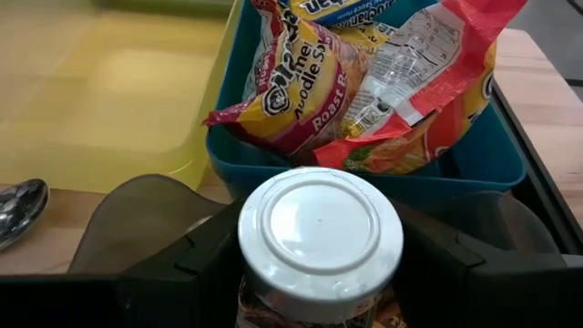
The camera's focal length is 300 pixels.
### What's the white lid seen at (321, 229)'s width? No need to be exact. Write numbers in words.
Four centimetres

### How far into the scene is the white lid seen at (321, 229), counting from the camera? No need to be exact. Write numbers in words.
Eight centimetres

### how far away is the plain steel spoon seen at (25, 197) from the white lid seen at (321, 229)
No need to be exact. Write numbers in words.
Twenty centimetres

